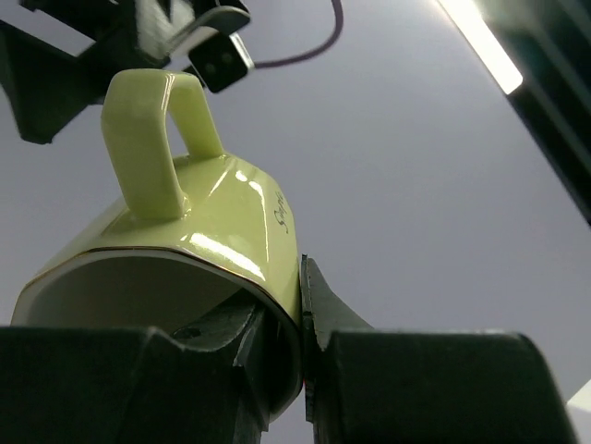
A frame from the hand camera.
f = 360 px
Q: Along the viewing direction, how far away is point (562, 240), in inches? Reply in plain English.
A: The camera is separated from point (562, 240) by 31.3 in.
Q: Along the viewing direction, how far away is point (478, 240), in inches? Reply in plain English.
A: The camera is separated from point (478, 240) by 29.8 in.
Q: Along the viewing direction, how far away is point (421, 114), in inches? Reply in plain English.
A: The camera is separated from point (421, 114) by 32.3 in.
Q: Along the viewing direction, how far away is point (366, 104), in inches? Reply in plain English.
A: The camera is separated from point (366, 104) by 31.6 in.
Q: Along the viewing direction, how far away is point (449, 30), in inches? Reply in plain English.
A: The camera is separated from point (449, 30) by 35.6 in.
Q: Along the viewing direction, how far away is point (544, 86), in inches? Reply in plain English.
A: The camera is separated from point (544, 86) by 68.5 in.
